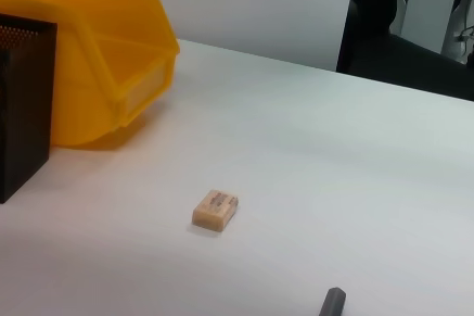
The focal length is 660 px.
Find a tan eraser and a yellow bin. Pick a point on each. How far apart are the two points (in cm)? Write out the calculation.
Tan eraser: pixel (216, 210), depth: about 45.4 cm
Yellow bin: pixel (117, 49), depth: about 61.5 cm
Offset in the image plane: about 16.1 cm
Depth offset = 61.5 - 45.4 = 16.1 cm
Straight-line distance = sqrt(offset in the image plane^2 + depth offset^2) = sqrt(16.1^2 + 16.1^2) = 22.8 cm
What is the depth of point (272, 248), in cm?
44.7
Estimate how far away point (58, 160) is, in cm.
50.8
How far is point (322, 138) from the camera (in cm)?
62.9
